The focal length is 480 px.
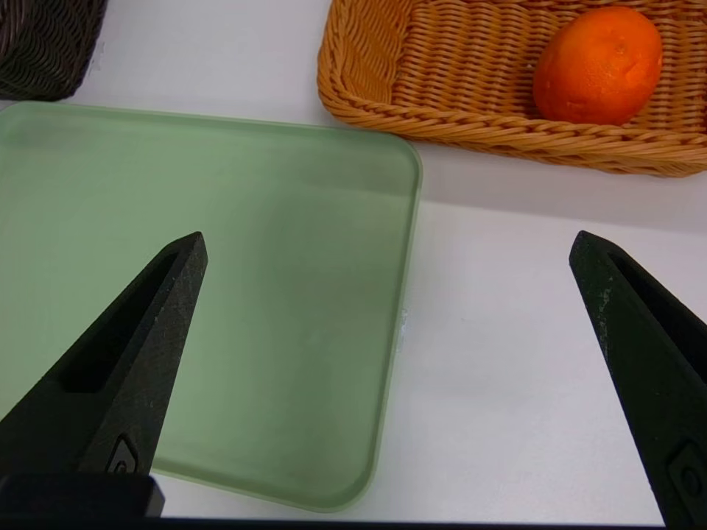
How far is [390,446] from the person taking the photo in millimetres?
314

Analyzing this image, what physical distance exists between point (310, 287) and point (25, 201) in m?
0.262

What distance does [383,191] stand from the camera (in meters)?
0.360

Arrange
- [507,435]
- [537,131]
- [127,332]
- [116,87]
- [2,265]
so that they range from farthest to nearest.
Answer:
[116,87]
[2,265]
[507,435]
[537,131]
[127,332]

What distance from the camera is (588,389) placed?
309 mm

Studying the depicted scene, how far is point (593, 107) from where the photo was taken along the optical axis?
0.290 metres

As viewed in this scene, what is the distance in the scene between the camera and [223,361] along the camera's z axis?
340mm

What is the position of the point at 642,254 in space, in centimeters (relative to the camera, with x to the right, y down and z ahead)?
(19.7, -0.7, 32.8)

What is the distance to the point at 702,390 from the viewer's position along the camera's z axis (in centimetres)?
7.3

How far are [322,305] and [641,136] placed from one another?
0.720ft

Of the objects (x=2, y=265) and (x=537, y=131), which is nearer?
(x=537, y=131)

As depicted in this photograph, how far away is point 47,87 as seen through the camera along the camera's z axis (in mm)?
395

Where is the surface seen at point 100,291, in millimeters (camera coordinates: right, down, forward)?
(-197, 20, 367)

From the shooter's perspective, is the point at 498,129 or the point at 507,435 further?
the point at 507,435

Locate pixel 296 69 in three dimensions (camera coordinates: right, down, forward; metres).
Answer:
(-0.048, -0.165, 0.402)

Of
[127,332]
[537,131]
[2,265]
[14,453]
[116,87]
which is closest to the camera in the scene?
[14,453]

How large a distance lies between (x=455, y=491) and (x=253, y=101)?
331 millimetres

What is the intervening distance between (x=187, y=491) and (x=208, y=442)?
3.4 centimetres

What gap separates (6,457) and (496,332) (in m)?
0.301

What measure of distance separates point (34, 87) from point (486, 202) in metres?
0.375

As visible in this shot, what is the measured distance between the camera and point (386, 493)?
306mm

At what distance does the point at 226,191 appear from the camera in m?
0.377

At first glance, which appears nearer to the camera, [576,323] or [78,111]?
[576,323]
